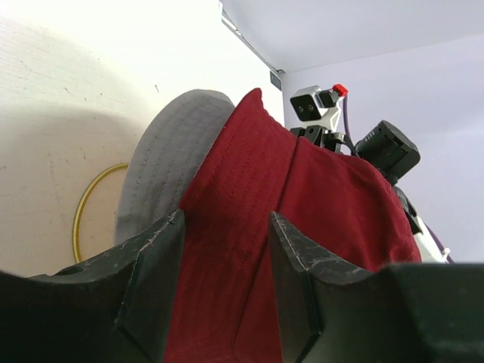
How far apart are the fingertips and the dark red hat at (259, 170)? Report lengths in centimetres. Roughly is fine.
4
